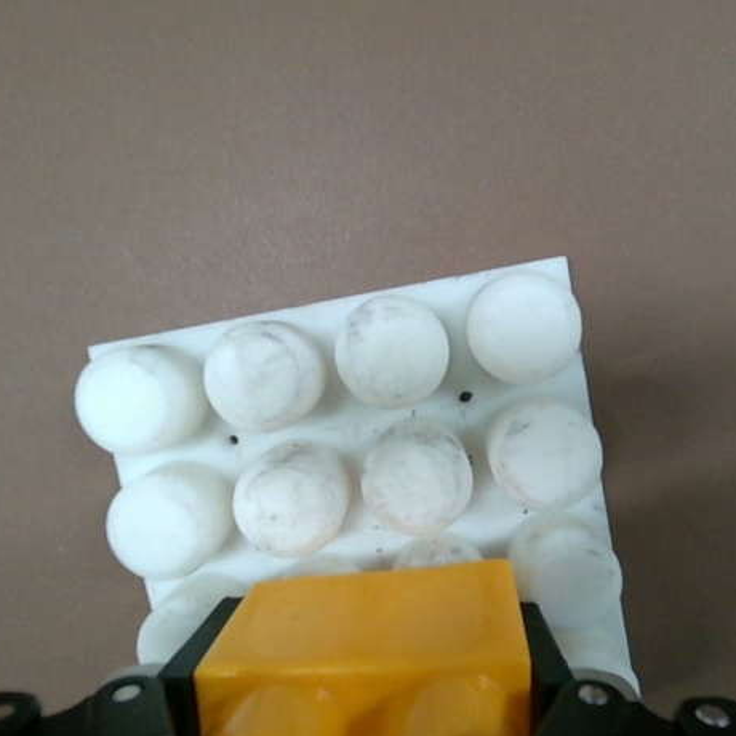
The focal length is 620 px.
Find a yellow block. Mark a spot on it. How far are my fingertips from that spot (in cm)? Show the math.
Where the fingertips would meet: at (380, 625), depth: about 16.4 cm
Yellow block: at (399, 668), depth: about 11.3 cm
Ahead = object depth - fingertip depth = 11.3 - 16.4 = -5.1 cm
Right of the fingertips: about 0.7 cm
Down from the fingertips: about -1.1 cm
Straight-line distance = sqrt(ahead^2 + right^2 + down^2) = sqrt((-5.1)^2 + 0.7^2 + (-1.1)^2) = 5.3 cm
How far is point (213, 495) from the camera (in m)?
0.158
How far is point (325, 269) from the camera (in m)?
0.165
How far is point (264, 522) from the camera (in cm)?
14.8
